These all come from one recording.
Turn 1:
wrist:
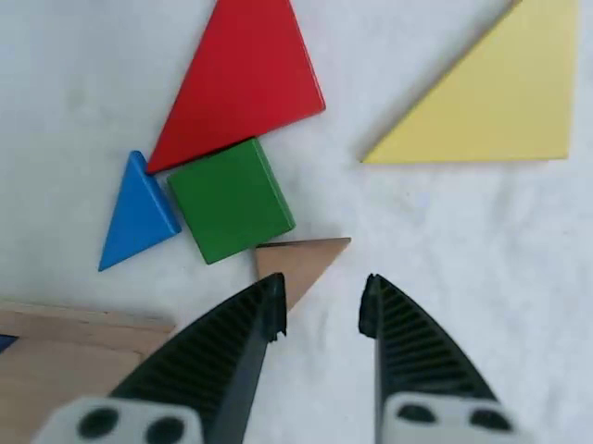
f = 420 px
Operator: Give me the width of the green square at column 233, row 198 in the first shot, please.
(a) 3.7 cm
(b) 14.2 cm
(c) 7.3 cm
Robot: a
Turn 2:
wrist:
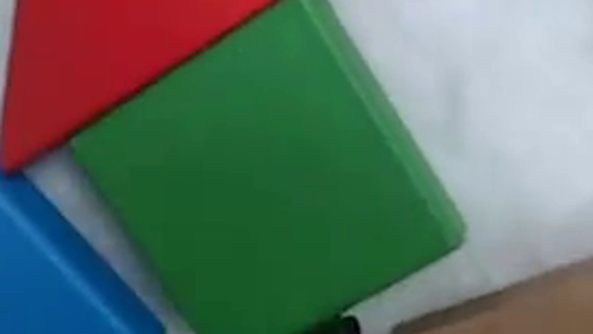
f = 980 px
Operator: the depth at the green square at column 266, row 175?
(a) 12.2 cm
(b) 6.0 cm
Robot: a
